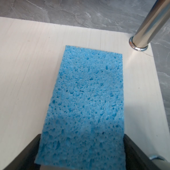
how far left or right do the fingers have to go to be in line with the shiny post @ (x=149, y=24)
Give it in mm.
Roughly 87mm right.
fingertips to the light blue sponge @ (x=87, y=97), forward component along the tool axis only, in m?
Looks like 0.024m.
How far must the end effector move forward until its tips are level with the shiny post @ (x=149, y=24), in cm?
Roughly 8.3cm ahead of the tips.
